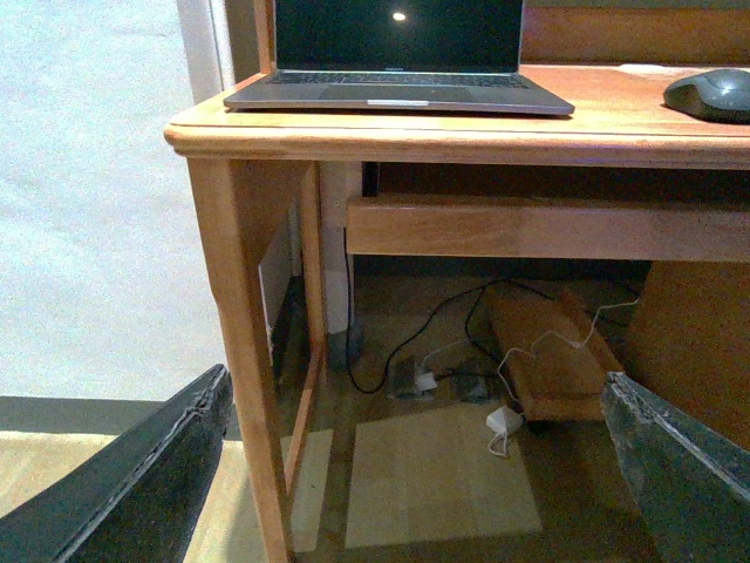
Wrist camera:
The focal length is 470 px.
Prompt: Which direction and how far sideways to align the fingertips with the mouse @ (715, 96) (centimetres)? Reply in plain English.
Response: It comes to 27.8 centimetres right.

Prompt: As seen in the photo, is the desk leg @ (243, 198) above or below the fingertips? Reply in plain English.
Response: The desk leg @ (243, 198) appears above the fingertips in the photo.

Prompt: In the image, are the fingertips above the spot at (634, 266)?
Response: No.

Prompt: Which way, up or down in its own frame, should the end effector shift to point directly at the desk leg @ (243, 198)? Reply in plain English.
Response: The gripper should go down.

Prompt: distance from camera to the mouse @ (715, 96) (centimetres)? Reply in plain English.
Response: The mouse @ (715, 96) sits about 38.8 centimetres away.

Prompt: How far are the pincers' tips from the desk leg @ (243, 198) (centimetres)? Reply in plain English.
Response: Around 36.2 centimetres, I'd say.

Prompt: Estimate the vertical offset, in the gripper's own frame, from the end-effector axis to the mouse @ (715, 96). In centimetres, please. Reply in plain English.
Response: Approximately 1.4 centimetres up.

